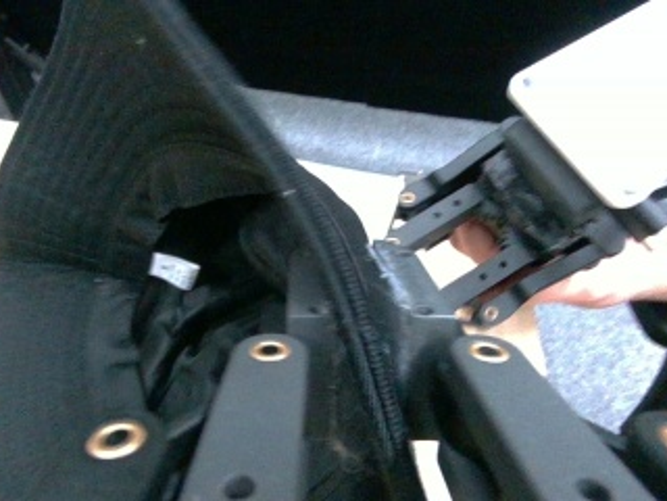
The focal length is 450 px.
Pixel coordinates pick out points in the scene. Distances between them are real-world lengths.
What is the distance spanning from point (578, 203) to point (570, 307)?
1.11 metres

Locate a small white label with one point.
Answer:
(174,270)

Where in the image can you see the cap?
(128, 188)

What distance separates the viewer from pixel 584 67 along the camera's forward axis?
0.15m

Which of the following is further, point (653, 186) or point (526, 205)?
point (526, 205)

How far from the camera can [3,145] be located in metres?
0.39

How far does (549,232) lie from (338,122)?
1.31 m

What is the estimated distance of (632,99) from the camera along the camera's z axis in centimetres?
15.0

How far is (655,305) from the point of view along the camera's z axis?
1.045ft

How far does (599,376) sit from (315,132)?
980mm

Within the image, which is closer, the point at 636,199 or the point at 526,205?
the point at 636,199

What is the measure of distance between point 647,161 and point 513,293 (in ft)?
0.22

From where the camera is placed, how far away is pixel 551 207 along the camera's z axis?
186 mm

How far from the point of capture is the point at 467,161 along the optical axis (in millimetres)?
208

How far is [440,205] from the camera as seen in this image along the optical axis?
20.6 centimetres

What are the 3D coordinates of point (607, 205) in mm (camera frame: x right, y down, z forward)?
(102, -17, 173)

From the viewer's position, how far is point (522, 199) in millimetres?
191

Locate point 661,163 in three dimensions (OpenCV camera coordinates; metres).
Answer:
(0.104, -0.028, 0.149)
